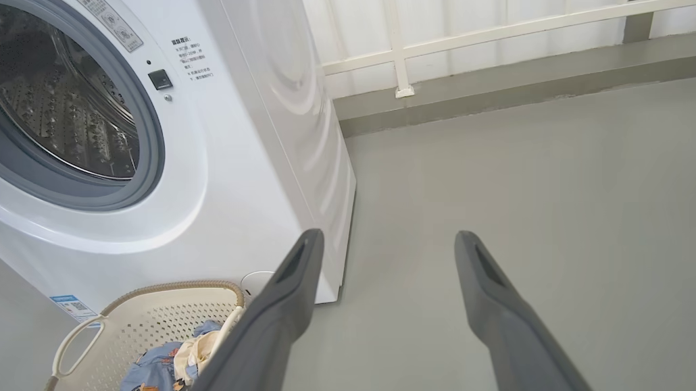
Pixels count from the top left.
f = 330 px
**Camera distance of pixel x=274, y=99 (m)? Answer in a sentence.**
Its depth is about 0.485 m.

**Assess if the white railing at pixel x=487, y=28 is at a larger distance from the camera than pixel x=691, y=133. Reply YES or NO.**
YES.

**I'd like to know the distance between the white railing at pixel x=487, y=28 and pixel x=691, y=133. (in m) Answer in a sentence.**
That's roughly 0.641 m.

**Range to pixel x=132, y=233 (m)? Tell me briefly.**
About 0.585 m.

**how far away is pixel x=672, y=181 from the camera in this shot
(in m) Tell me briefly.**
0.623 m or so.

